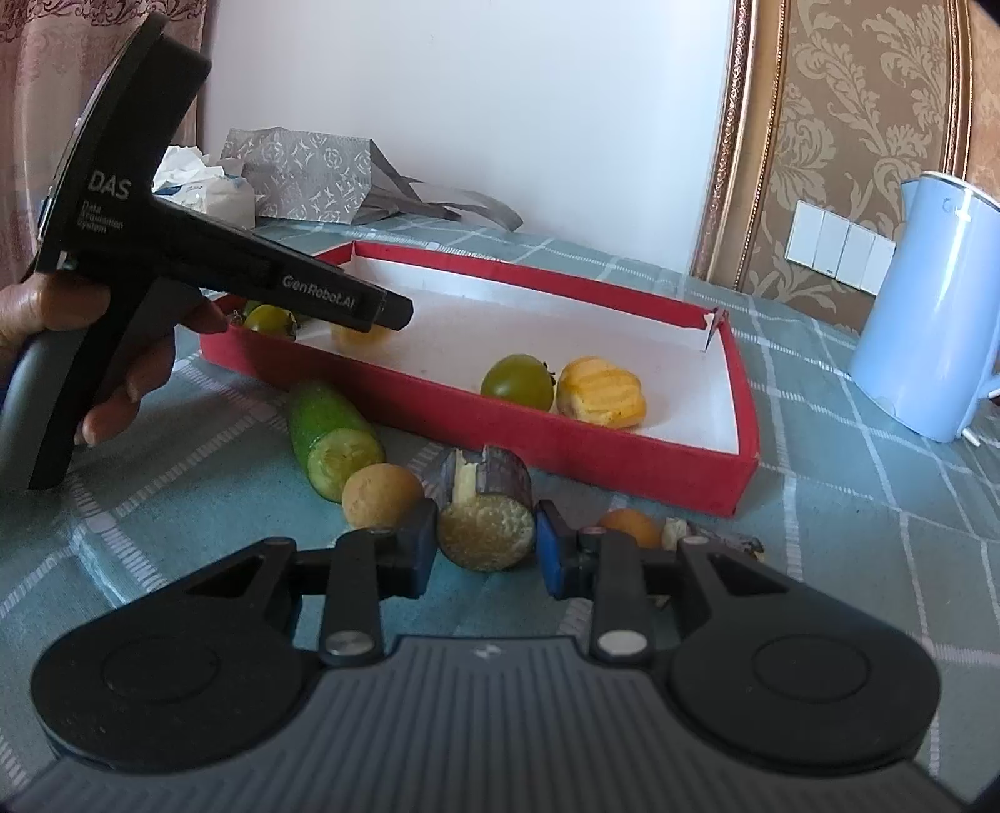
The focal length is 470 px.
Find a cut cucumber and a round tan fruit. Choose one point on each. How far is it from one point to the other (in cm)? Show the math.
Cut cucumber: pixel (332, 434), depth ≈ 17.2 cm
Round tan fruit: pixel (382, 496), depth ≈ 15.8 cm
Gap across the image ≈ 3.0 cm
Depth gap = 17.2 - 15.8 = 1.4 cm
Total distance = sqrt(gap across the image^2 + depth gap^2) = sqrt(3.0^2 + 1.4^2) = 3.3 cm
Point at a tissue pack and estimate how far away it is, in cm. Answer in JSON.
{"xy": [207, 181], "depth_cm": 46.9}
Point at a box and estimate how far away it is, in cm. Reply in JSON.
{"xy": [562, 432], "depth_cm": 19.0}
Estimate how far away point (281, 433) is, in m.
0.215
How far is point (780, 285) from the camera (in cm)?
56.6
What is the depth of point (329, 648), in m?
0.055
